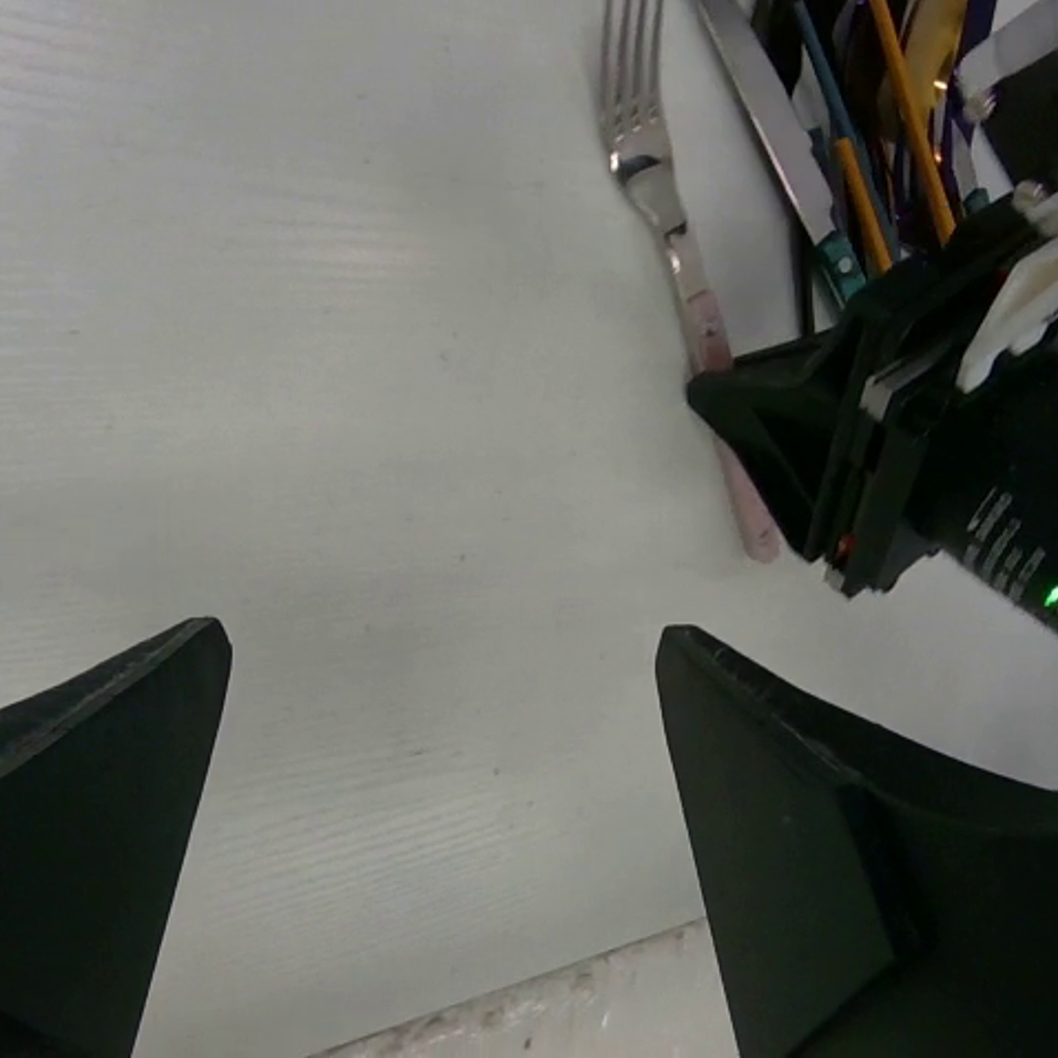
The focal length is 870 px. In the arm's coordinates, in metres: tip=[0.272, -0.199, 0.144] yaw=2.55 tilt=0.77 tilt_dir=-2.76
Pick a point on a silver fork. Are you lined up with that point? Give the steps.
Silver fork: at (634, 122)
Going straight down, the gripper lands at: (254, 498)
Offset right in the picture ≈ 0.126 m
Offset up in the picture ≈ 0.111 m
Picture right, in the arm's axes = (cos(yaw), sin(yaw)) = (cos(2.55), sin(2.55)) = (-0.830, 0.558)
Picture up, in the arm's axes = (-sin(yaw), cos(yaw)) = (-0.558, -0.830)
Move = offset right × picture right + offset up × picture up = 0.126 × (-0.830, 0.558) + 0.111 × (-0.558, -0.830) = (-0.167, -0.022) m
New position = tip + move = (0.272, -0.199) + (-0.167, -0.022) = (0.105, -0.221) m
Length of the move = √((-0.167)² + (-0.022)²) = 0.168 m
Lined up (within 0.02 m)? 0.168 ≥ 0.02, so no
